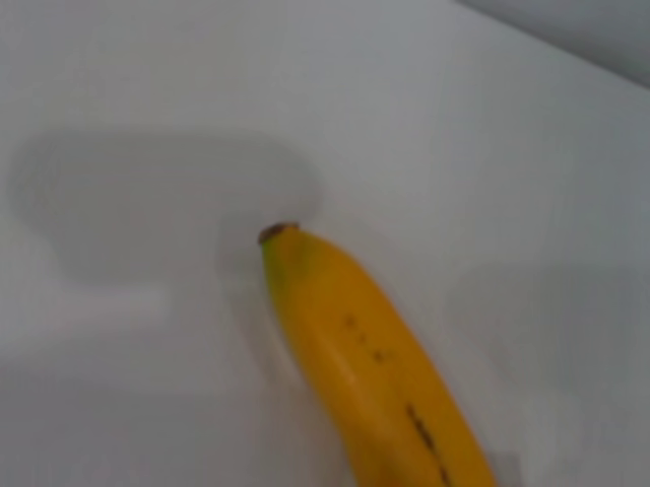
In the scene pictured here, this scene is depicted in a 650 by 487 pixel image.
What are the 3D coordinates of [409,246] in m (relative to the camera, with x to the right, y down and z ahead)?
(0.035, 0.000, 0.239)

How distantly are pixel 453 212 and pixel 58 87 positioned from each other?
15.2 cm

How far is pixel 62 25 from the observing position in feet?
0.687

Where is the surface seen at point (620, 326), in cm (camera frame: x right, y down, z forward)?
(13.0, 3.5, 26.9)

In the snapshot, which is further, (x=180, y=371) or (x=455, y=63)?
(x=455, y=63)

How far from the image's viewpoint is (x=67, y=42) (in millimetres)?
209

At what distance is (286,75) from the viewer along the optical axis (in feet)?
0.780

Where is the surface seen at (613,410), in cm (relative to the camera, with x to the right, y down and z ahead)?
(12.1, 6.7, 25.6)

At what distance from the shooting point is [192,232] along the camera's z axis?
208 mm

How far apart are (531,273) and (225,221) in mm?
130

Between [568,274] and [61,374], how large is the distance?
20.1 centimetres

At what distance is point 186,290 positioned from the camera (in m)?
0.203

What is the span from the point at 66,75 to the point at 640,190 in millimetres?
253

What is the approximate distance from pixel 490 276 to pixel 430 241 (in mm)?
30

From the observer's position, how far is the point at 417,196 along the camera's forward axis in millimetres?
246

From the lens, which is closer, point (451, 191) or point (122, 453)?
point (122, 453)

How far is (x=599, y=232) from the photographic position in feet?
0.915

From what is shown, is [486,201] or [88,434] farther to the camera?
[486,201]

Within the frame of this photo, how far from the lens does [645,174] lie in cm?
29.9

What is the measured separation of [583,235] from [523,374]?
73 millimetres

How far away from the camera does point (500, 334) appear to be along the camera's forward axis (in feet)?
0.802
